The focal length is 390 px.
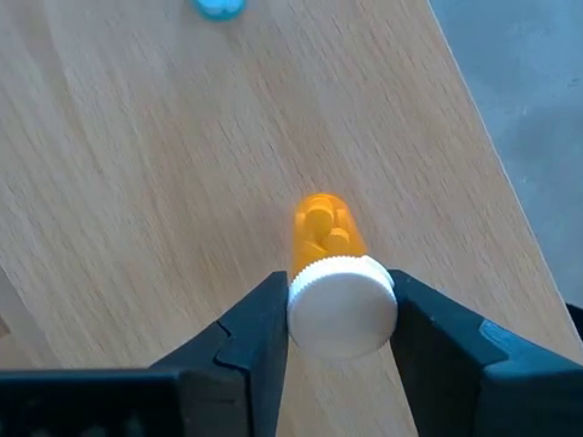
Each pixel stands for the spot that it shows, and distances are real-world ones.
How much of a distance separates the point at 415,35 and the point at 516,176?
3.830ft

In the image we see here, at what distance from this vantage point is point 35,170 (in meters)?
0.148

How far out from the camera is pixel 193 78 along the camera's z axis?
0.151m

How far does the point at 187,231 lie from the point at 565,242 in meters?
1.341

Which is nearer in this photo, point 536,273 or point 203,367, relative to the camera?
point 203,367

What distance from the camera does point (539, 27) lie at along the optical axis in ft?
3.720

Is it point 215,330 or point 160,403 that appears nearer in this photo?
point 160,403

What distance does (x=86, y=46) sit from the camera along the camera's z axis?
147mm

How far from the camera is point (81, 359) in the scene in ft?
0.504

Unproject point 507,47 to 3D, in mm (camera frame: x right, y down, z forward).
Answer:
(634, -502, 1128)

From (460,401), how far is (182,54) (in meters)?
0.145

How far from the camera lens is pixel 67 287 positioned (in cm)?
15.1

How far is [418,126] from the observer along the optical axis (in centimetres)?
16.1

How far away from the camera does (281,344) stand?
87 mm

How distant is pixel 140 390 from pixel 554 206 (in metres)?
1.387

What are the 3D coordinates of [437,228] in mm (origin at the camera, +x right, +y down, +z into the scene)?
(62, 4, 163)

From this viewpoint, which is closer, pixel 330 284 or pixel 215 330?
pixel 215 330
